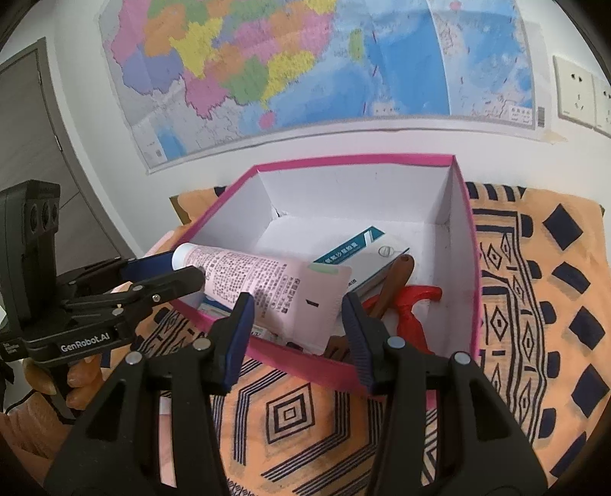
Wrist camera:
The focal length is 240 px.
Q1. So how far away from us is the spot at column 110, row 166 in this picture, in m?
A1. 0.760 m

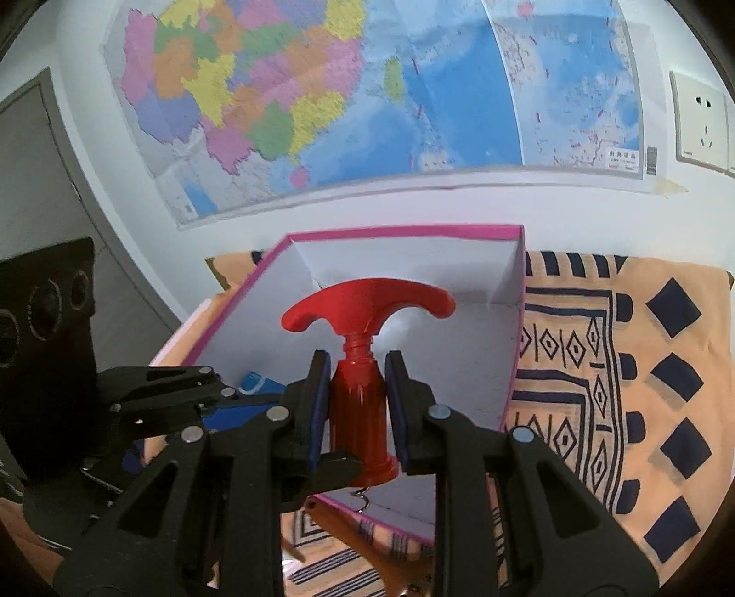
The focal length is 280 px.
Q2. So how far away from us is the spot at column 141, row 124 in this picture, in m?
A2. 0.429 m

